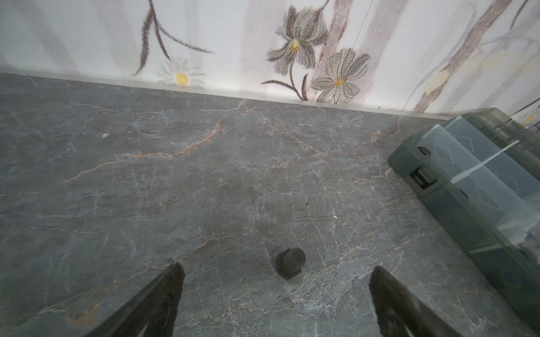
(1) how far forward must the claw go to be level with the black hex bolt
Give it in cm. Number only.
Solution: 5
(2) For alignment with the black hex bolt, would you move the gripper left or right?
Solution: right
